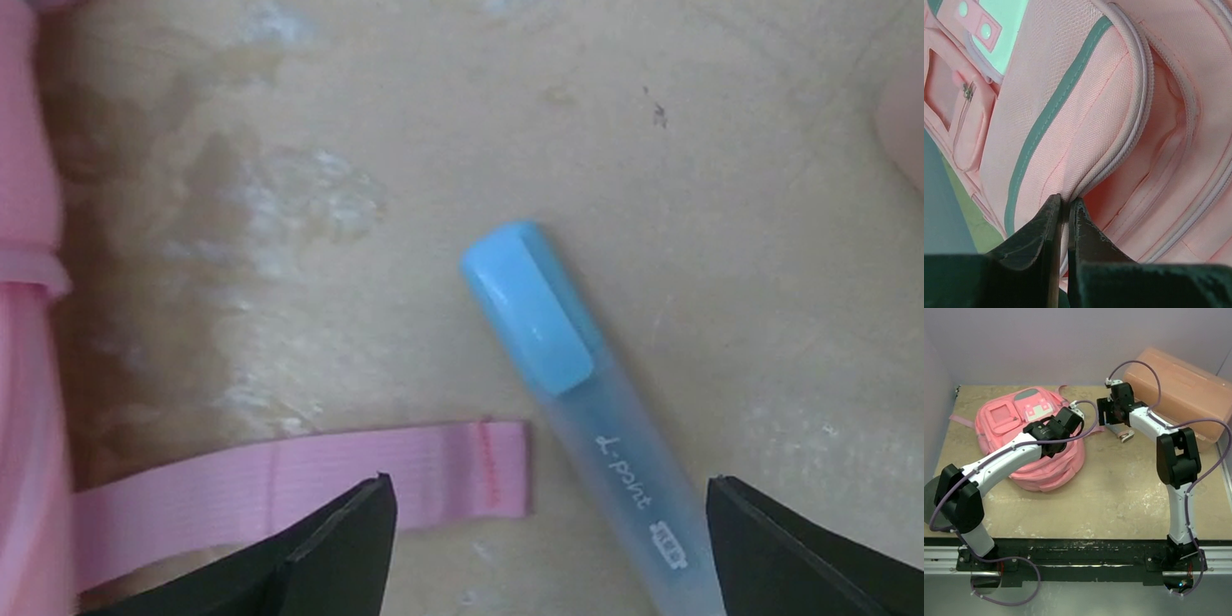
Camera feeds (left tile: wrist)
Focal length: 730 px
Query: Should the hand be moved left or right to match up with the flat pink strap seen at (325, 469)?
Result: left
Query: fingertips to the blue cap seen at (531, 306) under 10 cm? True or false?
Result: true
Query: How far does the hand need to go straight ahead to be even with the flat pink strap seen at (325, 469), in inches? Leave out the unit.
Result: 1.1
